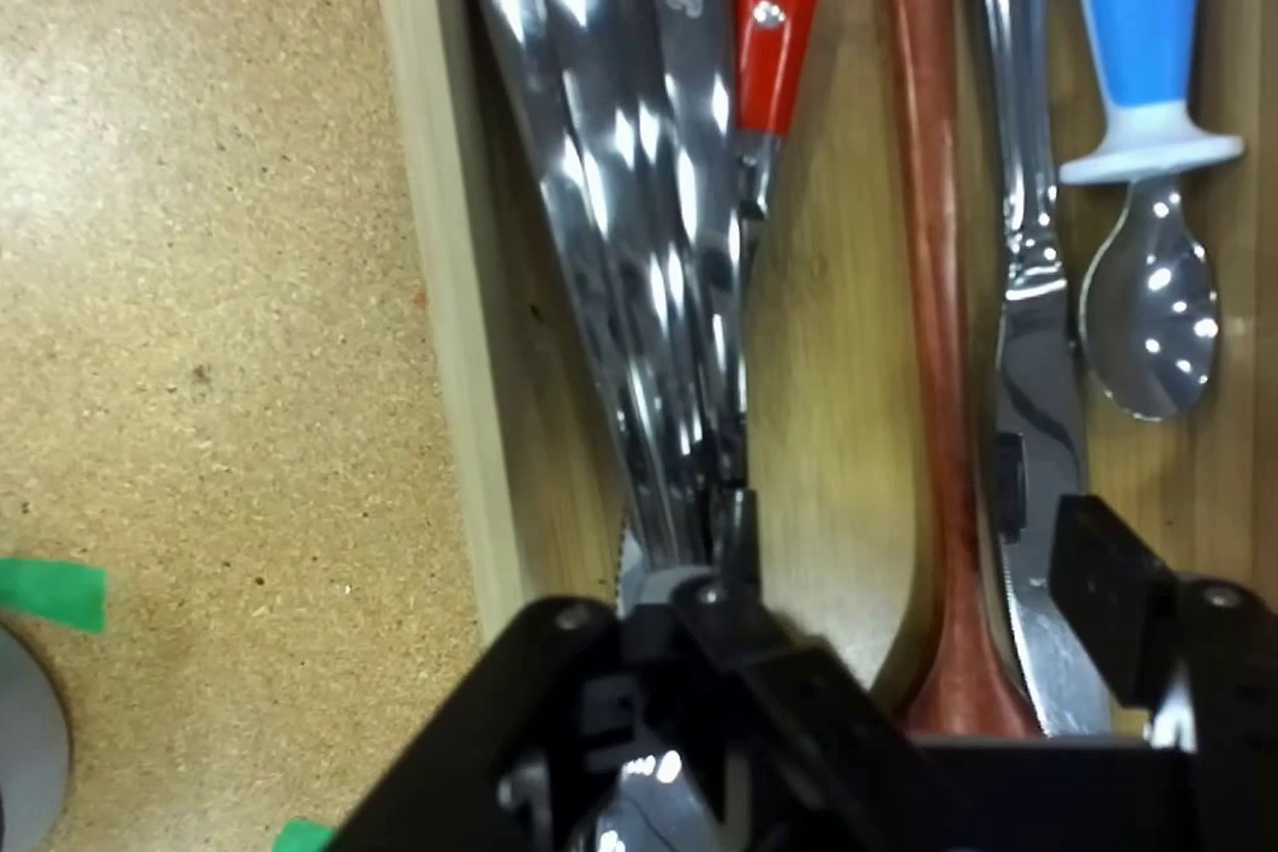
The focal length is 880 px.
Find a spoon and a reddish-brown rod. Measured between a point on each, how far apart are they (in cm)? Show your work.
Spoon: at (1150, 292), depth ≈ 15.6 cm
Reddish-brown rod: at (968, 701), depth ≈ 17.1 cm
Difference across the image ≈ 8.2 cm
Depth difference = 17.1 − 15.6 = 1.5 cm
Straight-line distance = √(difference across the image² + depth difference²) = √(8.2² + 1.5²) = 8.3 cm
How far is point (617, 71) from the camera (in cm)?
14.2
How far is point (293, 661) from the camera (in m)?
0.299
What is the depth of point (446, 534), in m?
0.295
